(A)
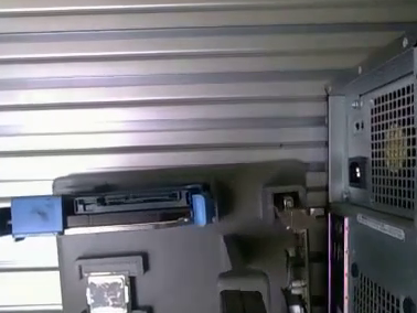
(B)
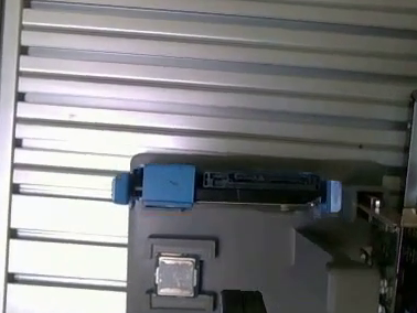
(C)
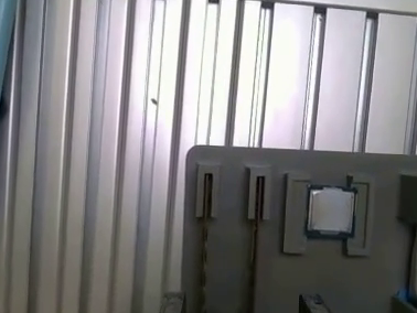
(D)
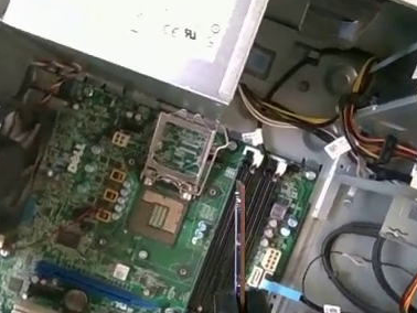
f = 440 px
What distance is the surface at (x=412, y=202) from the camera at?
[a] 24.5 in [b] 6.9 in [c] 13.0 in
[c]
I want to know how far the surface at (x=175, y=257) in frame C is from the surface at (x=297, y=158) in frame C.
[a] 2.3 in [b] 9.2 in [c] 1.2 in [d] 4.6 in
[d]
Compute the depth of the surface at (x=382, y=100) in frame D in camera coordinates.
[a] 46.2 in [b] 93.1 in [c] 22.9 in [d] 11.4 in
[d]
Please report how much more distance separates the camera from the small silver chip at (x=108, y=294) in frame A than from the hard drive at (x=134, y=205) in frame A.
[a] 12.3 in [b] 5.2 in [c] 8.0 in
[b]
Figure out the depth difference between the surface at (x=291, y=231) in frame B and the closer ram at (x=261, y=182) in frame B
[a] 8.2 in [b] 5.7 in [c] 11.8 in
[b]
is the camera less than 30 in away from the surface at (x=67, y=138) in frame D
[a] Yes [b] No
[a]
